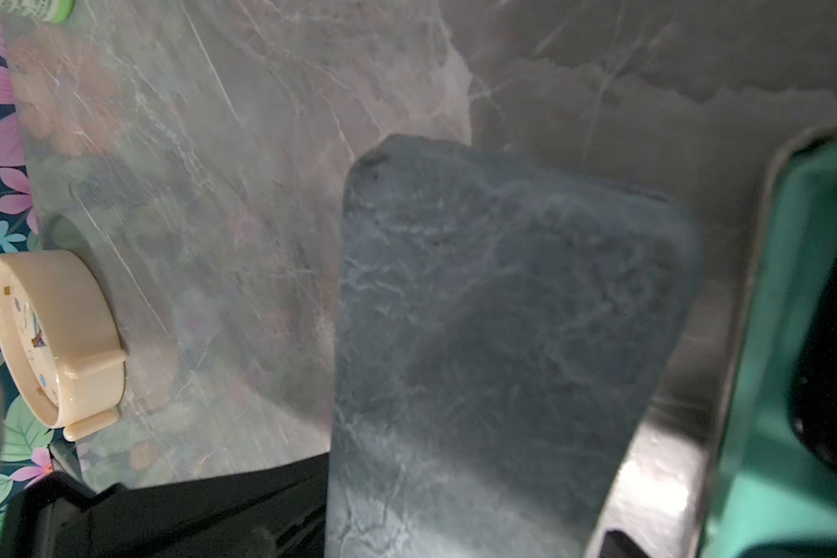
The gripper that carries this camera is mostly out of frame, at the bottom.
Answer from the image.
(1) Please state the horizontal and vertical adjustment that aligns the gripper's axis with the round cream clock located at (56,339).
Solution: left: 0.238 m, down: 0.039 m
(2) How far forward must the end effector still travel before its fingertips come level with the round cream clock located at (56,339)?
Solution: about 0.169 m
